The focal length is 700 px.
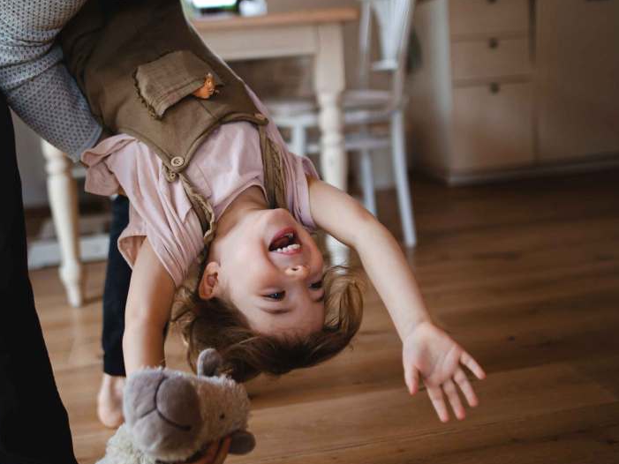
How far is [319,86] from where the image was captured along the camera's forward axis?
6.90 ft

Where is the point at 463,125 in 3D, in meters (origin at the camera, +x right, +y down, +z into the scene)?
(0.73, -0.51, 3.35)

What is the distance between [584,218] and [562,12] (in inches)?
48.1

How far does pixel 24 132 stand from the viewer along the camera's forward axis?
347 cm

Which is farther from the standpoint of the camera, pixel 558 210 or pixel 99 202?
pixel 99 202

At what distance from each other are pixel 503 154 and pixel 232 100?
2.67 meters

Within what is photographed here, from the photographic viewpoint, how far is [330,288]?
103 cm

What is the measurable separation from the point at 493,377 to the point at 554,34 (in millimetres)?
2451

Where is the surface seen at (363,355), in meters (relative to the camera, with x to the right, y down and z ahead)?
(0.12, 0.27, 1.54)

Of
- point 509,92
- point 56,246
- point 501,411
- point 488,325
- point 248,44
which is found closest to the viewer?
point 501,411

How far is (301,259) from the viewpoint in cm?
91

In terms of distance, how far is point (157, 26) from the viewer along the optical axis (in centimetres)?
100

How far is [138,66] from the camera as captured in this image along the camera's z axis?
95 centimetres

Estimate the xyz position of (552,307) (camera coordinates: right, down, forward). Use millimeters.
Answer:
(599, 186, 1754)

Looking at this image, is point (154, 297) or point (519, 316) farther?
point (519, 316)

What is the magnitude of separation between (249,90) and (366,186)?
159 cm

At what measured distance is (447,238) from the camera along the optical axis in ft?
8.11

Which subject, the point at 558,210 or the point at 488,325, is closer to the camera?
the point at 488,325

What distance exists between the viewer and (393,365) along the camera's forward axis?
1478 millimetres

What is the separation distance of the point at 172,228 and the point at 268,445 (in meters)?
0.47

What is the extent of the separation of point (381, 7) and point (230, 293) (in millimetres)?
2008

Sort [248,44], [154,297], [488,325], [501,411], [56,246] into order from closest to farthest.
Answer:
[154,297] < [501,411] < [488,325] < [248,44] < [56,246]

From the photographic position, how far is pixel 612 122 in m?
3.53
